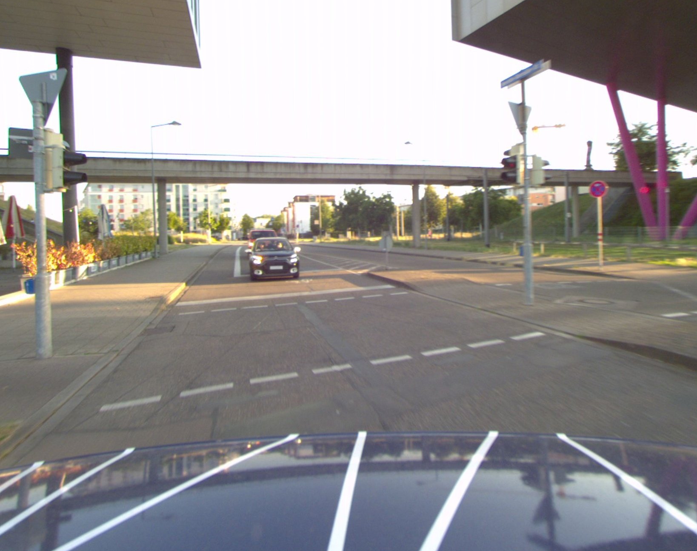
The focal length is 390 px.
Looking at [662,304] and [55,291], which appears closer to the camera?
[662,304]

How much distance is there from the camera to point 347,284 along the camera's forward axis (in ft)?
41.7

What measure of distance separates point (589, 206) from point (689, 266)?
3921cm

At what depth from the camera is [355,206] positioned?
4974cm

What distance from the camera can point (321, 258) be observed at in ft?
80.0

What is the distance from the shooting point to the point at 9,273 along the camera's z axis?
840 inches

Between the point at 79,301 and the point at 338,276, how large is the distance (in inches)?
308

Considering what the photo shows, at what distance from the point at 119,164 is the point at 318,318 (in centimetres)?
2528

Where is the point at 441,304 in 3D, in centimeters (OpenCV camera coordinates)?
(198, 58, 818)

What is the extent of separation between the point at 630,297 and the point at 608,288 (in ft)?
6.20

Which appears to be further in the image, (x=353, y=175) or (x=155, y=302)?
(x=353, y=175)

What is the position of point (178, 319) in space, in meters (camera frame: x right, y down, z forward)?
(-3.63, 0.91, 8.59)

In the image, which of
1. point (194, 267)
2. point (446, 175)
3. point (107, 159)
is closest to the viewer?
point (194, 267)

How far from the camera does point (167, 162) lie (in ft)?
89.5

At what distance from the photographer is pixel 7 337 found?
7109 millimetres

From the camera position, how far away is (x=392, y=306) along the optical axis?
8.12 meters

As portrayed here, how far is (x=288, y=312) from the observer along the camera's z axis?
872 cm

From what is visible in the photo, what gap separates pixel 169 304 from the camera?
10169mm

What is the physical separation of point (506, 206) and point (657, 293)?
45.6 meters

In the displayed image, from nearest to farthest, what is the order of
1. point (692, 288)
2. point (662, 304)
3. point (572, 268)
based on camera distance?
point (662, 304) → point (692, 288) → point (572, 268)

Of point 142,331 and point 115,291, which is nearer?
point 142,331

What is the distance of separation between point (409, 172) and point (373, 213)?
11900 millimetres

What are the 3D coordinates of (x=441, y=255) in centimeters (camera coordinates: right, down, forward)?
(618, -139, 2538)
